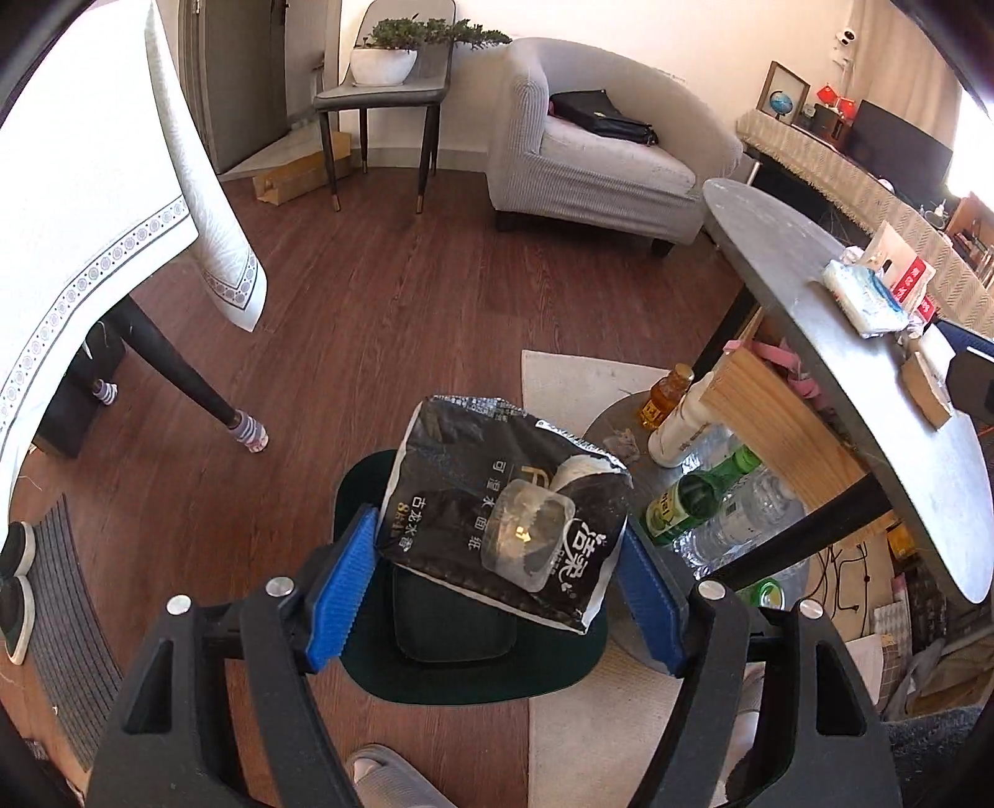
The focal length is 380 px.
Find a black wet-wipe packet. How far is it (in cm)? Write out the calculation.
Pixel: (460, 452)
Edges: (473, 597), (540, 419)
Size in pixels = sqrt((540 - 473)**2 + (597 - 419)**2) = 190 px
Actual size ~ 5.7 cm
Depth = focal length * actual size / size in pixels = 380 * 5.7 / 190 = 11.4 cm
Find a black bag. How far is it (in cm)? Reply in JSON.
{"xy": [591, 110], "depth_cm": 91.5}
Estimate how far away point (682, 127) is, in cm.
85.2
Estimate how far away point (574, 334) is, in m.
0.875
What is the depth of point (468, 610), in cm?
50.6
